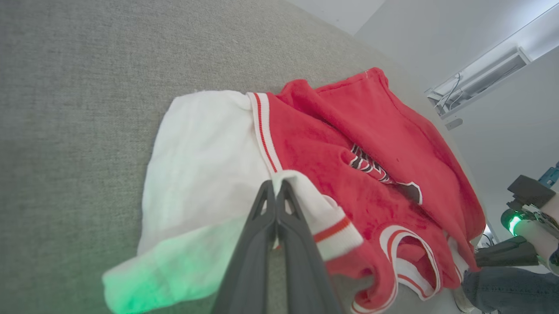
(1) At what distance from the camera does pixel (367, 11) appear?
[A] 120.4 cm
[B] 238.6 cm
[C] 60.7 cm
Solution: C
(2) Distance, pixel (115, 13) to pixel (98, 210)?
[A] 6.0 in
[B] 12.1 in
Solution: A
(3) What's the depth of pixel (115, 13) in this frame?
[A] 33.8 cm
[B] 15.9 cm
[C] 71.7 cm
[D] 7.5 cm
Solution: B
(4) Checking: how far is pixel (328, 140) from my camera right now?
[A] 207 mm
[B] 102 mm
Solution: A
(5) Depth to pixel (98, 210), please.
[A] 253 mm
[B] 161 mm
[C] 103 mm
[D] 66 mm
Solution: C
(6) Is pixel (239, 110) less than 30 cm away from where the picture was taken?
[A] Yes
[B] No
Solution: A
